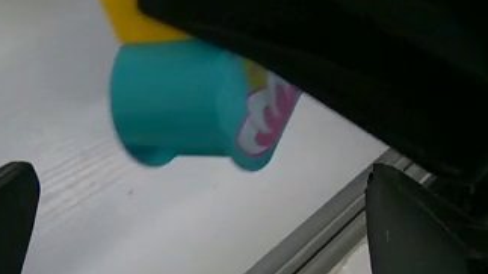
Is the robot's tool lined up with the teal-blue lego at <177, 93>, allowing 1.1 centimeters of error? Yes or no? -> no
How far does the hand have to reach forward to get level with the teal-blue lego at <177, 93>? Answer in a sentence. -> In the pointing direction, the distance still to close between the jaws and the teal-blue lego at <177, 93> is 0.006 meters.
